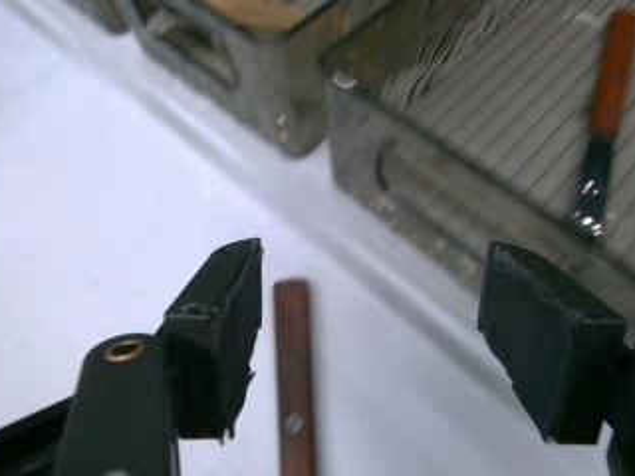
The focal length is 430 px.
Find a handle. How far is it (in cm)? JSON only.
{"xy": [294, 377], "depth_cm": 17.8}
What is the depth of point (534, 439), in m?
0.167
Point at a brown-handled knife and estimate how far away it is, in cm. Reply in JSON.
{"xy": [604, 119], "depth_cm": 22.1}
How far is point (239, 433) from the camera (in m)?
0.175
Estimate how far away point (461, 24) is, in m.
0.231
